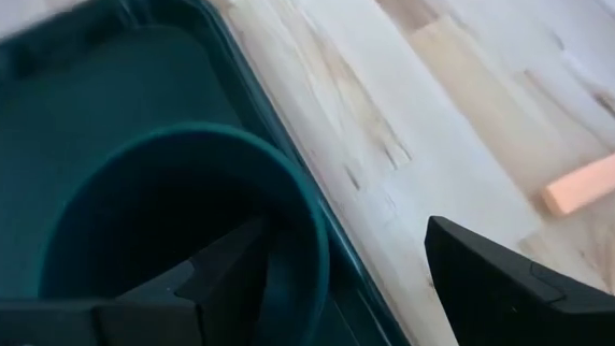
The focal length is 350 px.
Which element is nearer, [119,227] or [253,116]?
[119,227]

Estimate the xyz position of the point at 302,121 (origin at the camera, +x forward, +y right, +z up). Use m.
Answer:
(0.231, -0.003, 0.034)

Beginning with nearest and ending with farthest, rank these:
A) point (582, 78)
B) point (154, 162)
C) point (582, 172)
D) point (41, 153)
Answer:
point (154, 162), point (582, 172), point (582, 78), point (41, 153)

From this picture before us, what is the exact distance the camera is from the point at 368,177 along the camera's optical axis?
21.5 centimetres

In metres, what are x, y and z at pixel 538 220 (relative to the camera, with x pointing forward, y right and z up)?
(0.197, 0.134, -0.028)

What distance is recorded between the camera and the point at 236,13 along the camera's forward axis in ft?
0.868

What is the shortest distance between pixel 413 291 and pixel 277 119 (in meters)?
0.125

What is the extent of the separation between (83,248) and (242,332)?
64mm

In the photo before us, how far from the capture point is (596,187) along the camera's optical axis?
0.615 ft

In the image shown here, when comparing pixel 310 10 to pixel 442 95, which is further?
pixel 310 10

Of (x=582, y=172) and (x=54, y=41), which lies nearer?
(x=582, y=172)

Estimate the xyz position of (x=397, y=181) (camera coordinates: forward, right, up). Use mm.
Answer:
(213, 55, -5)

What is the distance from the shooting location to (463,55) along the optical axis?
234 millimetres

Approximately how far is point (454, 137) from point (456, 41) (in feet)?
0.237

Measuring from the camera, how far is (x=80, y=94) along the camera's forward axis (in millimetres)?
252

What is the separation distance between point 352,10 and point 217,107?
0.121 metres

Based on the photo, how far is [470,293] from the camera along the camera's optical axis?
8.0cm

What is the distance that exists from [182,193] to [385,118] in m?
0.139

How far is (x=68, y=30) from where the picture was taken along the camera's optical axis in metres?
0.251

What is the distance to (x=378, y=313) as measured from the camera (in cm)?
17.4

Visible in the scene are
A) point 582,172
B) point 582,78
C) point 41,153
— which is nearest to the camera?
point 582,172

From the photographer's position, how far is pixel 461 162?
8.33 inches

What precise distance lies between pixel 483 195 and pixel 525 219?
0.027m
